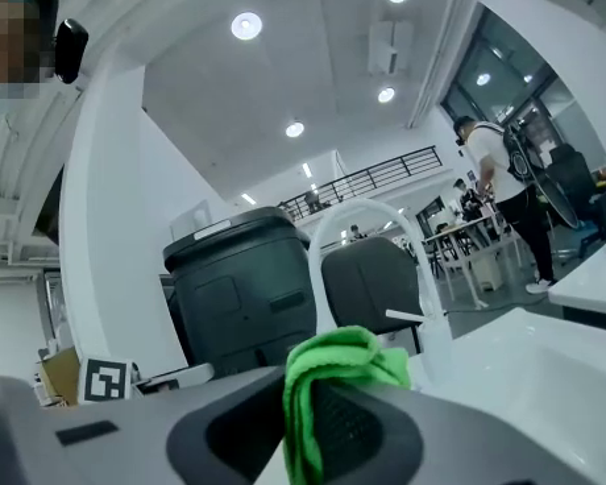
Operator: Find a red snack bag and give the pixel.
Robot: Can't see any red snack bag.
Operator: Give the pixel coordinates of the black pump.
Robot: No black pump in this image.
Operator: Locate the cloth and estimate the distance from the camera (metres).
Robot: column 333, row 363, 0.08 m
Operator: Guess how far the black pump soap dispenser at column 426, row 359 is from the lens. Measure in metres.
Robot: Not in this picture.
